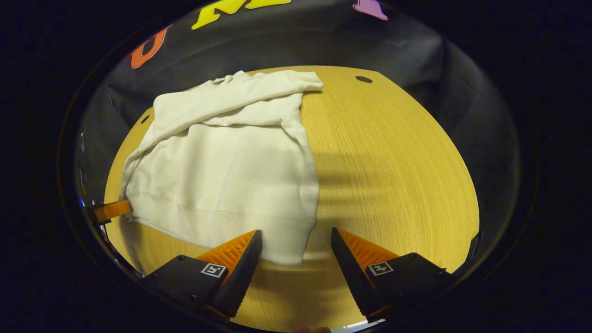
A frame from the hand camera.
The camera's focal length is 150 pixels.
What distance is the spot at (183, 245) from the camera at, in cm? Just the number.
12.6
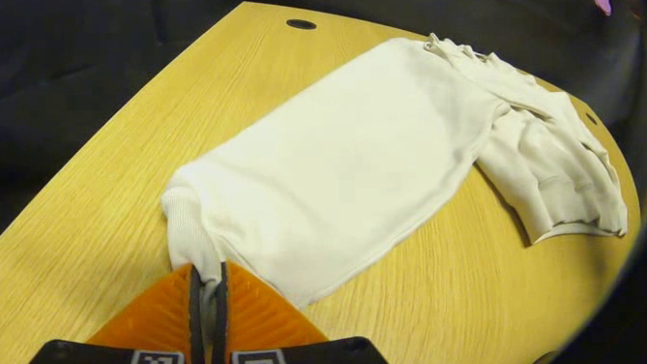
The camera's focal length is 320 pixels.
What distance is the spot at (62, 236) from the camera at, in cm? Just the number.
13.6
